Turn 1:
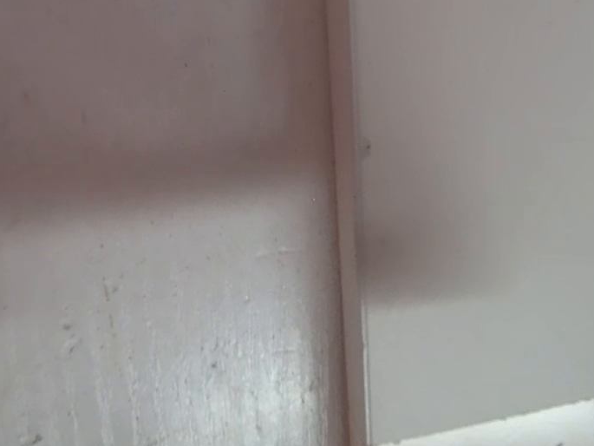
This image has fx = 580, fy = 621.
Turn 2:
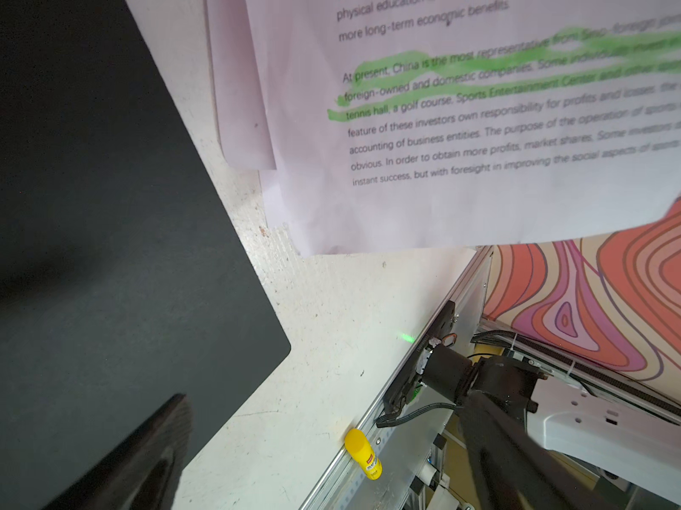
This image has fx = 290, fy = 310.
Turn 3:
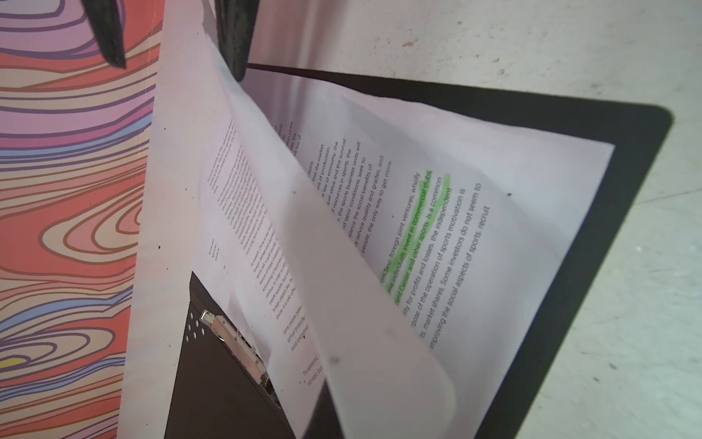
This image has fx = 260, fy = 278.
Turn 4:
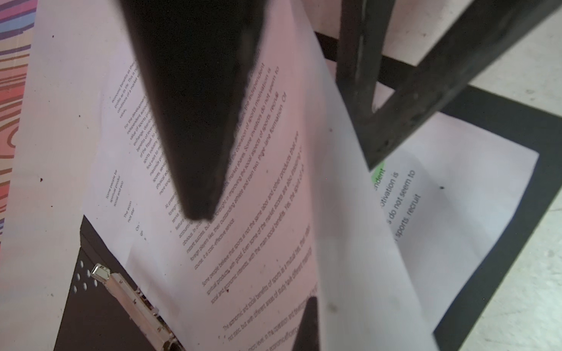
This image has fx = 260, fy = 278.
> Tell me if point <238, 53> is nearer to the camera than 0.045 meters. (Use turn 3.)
no
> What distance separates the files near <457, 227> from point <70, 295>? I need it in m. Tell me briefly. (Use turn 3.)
Around 0.586 meters.
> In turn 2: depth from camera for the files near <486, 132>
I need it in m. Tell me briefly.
0.107 meters from the camera.
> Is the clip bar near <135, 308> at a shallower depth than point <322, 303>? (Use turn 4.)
no
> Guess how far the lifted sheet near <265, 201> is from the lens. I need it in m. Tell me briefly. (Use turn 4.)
Depth: 0.163 meters.
